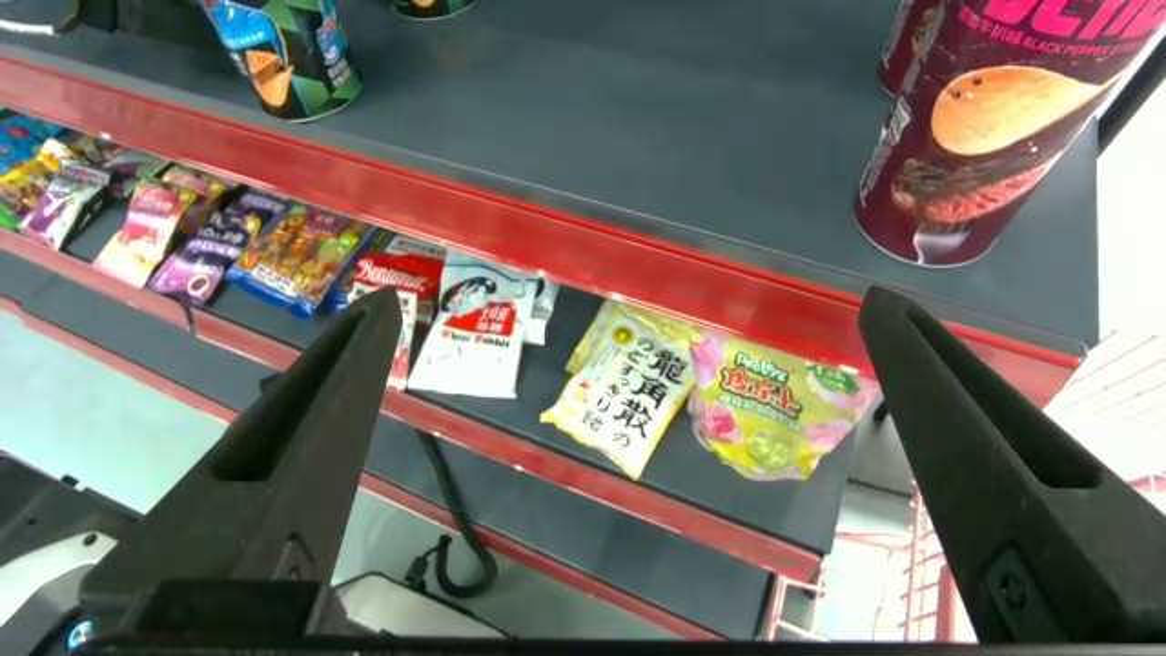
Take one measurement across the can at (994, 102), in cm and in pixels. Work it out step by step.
Actual span ≈ 6.4 cm
Opposite edges: (920, 46), (1060, 153)
Span in pixels = √((1060 − 920)² + (153 − 46)²) = 176 px
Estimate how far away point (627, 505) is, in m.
0.67
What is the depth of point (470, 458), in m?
1.10
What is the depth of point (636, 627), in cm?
102.8
